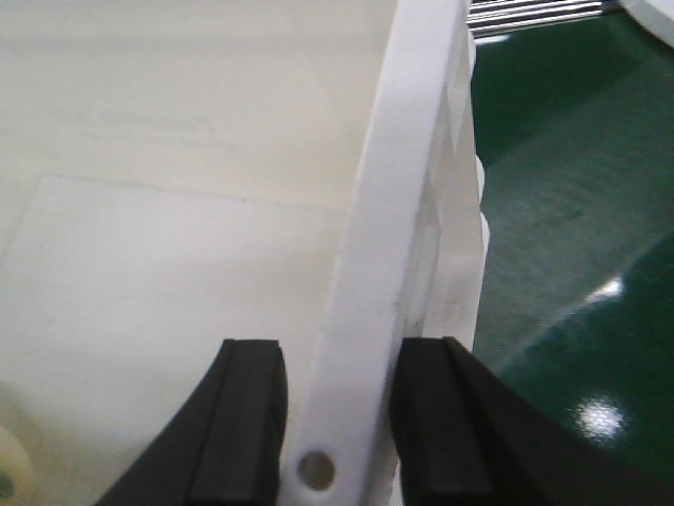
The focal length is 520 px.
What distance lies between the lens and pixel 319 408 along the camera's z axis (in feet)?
0.300

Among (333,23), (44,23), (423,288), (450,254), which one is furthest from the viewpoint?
(450,254)

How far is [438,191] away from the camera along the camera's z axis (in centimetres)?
13.9

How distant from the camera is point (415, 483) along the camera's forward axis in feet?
0.261

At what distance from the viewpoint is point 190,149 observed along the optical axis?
1.108ft

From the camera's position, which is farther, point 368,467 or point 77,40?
point 77,40

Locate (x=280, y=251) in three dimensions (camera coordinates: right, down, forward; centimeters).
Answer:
(-4.1, 1.0, 37.5)

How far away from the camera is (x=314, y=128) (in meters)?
0.280

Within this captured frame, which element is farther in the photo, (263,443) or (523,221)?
(523,221)

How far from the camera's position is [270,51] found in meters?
0.231

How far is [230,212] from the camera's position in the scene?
386 mm

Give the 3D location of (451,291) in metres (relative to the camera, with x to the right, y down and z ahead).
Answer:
(0.082, 0.039, 0.374)

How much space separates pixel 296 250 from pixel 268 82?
15.5cm

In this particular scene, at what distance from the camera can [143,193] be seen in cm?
41.4

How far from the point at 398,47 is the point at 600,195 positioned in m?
0.418

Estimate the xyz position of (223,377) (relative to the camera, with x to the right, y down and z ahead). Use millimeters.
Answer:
(-20, 25, 92)

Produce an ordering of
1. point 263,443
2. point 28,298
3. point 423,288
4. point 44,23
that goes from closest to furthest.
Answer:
point 263,443
point 423,288
point 44,23
point 28,298

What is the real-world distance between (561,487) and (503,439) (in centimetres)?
1.1

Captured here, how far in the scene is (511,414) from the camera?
7.9 cm

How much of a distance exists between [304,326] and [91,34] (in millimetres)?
224

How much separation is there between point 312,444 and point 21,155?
0.428m

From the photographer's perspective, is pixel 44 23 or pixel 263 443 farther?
pixel 44 23

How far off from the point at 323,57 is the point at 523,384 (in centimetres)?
29.6
